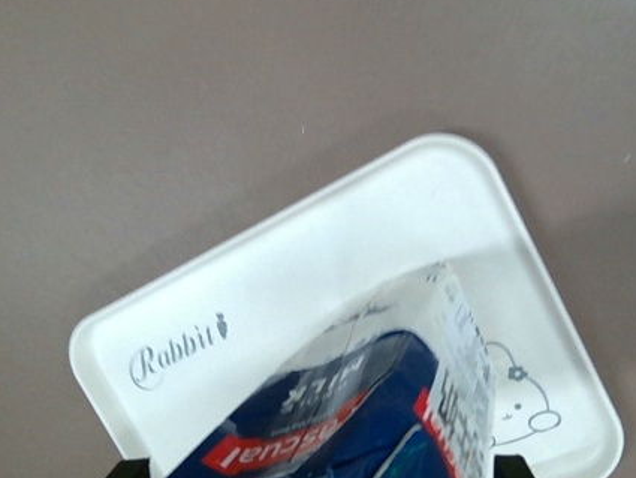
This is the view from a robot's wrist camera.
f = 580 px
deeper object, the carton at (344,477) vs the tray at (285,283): the tray
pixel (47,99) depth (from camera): 38 cm
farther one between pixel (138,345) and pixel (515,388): pixel (138,345)
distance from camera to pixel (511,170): 30 cm
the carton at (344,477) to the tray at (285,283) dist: 21 cm
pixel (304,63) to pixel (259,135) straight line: 5 cm
